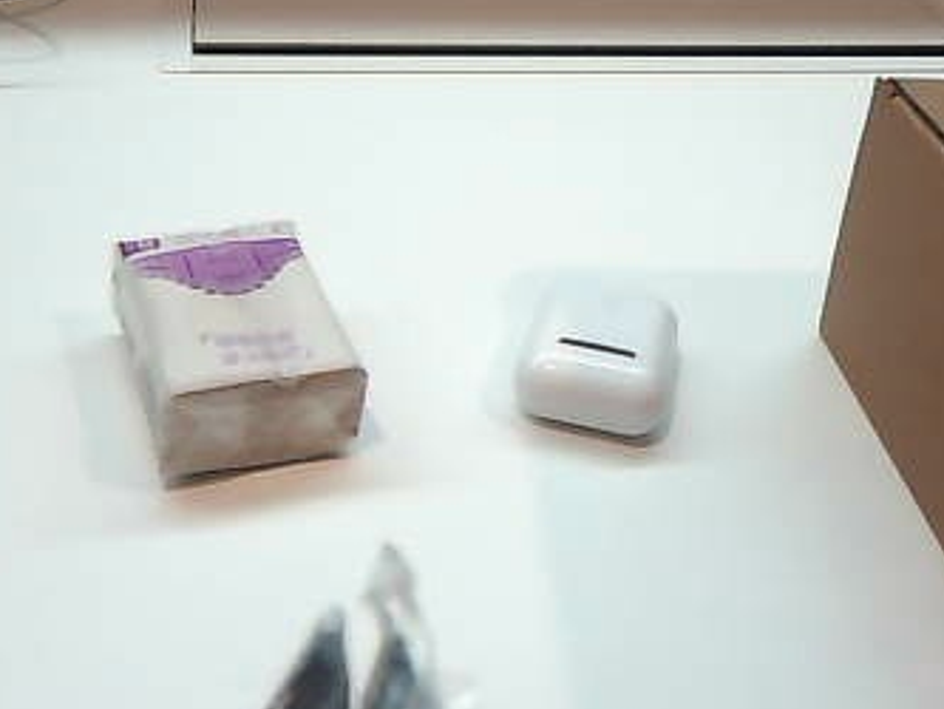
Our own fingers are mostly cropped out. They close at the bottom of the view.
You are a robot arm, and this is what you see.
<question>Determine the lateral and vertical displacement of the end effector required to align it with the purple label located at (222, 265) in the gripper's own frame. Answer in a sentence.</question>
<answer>In the gripper's frame, pointing the fingers straight at the purple label located at (222, 265) calls for a shift of 68 millimetres to the left and 119 millimetres down.</answer>
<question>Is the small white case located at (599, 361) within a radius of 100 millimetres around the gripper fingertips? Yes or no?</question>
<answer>No.</answer>
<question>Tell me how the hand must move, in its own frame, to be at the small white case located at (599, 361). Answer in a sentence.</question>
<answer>In the gripper's frame, the offset from the fingertips to the small white case located at (599, 361) is 37 millimetres to the right, 133 millimetres down and 212 millimetres forward.</answer>
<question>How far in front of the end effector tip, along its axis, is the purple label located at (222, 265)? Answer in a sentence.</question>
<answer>Along the tool axis, the purple label located at (222, 265) sits beyond the tool tip by 236 millimetres.</answer>
